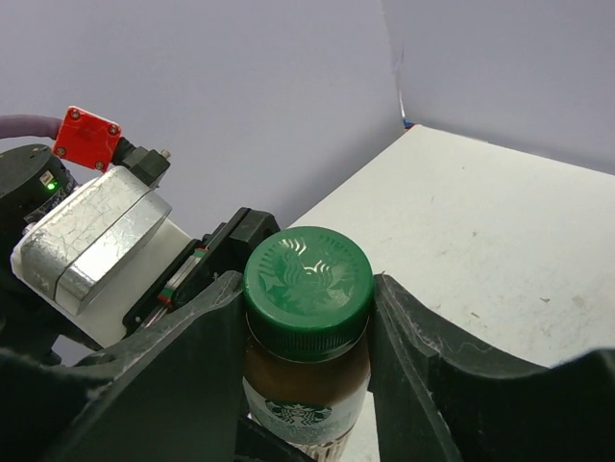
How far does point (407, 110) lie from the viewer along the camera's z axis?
0.95 m

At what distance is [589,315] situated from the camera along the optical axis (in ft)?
1.67

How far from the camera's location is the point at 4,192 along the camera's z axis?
182mm

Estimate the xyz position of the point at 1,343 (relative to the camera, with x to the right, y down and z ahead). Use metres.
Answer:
(-0.170, 0.062, 0.232)

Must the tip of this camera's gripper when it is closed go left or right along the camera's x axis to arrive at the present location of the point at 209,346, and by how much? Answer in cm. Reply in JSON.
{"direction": "left", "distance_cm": 2.2}

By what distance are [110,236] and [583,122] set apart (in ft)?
2.46

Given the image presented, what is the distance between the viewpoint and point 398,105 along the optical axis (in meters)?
0.95

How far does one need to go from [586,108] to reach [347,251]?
0.70m

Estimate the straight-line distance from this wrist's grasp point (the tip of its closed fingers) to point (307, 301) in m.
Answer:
0.03

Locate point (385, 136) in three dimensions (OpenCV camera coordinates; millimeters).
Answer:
(181, -219, 962)

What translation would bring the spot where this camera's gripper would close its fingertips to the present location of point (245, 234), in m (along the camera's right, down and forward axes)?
(-0.029, -0.016, 0.045)

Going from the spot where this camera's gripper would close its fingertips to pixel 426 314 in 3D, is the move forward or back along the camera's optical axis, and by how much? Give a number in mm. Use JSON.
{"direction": "back", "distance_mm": 48}

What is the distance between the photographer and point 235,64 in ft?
2.23

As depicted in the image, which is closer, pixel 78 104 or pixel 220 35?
pixel 78 104

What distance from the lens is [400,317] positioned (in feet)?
0.33

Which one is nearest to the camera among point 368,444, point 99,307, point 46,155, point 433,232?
point 99,307

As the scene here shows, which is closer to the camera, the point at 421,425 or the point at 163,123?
the point at 421,425

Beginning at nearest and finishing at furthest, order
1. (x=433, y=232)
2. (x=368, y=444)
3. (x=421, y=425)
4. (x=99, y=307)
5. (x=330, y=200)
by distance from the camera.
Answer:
(x=421, y=425) < (x=99, y=307) < (x=368, y=444) < (x=433, y=232) < (x=330, y=200)

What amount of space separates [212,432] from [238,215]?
0.405 feet

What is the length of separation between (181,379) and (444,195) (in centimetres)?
73.4

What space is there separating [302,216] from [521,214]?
42.3cm

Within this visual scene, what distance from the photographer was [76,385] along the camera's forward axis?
4.2 centimetres

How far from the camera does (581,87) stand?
0.63m

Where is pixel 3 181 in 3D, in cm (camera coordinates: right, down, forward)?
(-13.8, -2.2, 19.0)

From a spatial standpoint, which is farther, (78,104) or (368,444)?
(78,104)

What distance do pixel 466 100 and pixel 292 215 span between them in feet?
1.36

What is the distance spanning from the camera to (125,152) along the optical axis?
14.8 cm
